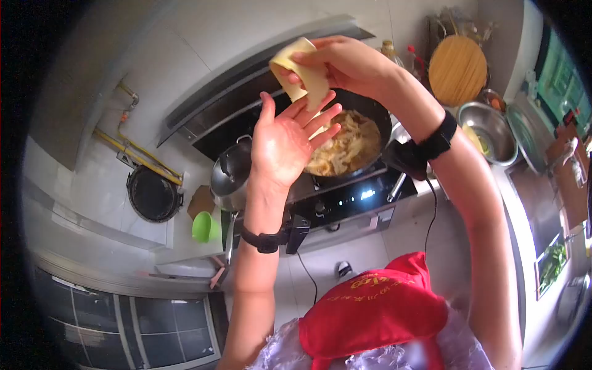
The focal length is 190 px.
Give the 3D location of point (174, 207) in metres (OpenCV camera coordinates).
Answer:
(-0.881, 0.087, 0.978)

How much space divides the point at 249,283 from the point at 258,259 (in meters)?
0.06

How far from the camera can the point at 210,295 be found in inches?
63.50

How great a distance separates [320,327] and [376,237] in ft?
3.98

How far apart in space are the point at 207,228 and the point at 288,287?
864 millimetres

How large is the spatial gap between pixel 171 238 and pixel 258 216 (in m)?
1.05

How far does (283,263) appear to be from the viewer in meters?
1.46

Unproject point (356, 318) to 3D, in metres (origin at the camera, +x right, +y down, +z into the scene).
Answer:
(0.064, 0.184, 0.232)

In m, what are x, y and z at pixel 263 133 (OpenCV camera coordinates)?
(-0.063, -0.077, 0.232)

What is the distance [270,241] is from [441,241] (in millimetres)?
2110

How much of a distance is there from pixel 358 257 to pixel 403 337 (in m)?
1.29

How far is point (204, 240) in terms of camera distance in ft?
2.49

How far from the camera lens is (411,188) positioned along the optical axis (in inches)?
27.30

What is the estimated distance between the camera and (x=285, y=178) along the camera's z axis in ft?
0.82

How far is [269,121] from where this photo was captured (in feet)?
0.78

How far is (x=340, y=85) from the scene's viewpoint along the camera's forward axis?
231 mm

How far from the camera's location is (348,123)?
728 mm

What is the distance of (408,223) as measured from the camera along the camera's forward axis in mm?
1252
